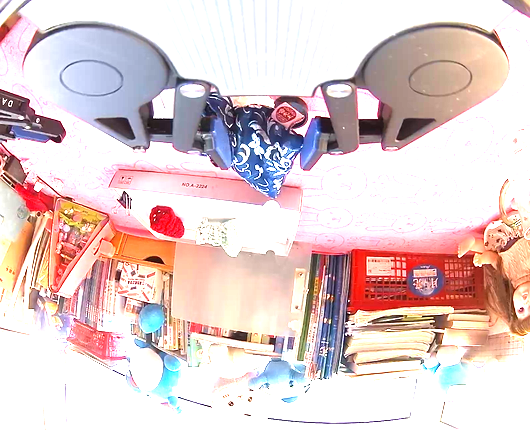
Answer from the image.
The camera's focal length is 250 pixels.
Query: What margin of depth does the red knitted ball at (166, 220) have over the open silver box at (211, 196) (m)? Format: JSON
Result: {"result_m": 0.118}
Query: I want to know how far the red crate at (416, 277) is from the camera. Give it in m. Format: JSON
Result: {"result_m": 0.491}
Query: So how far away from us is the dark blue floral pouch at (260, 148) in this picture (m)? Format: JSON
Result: {"result_m": 0.136}
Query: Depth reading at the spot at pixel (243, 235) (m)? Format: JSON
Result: {"result_m": 0.535}
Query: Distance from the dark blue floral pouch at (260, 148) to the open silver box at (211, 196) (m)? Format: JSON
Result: {"result_m": 0.203}
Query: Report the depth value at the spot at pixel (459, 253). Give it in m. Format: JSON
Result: {"result_m": 0.357}
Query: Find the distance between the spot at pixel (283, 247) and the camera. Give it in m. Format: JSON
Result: {"result_m": 0.529}
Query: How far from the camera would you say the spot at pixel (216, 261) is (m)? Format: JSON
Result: {"result_m": 0.566}
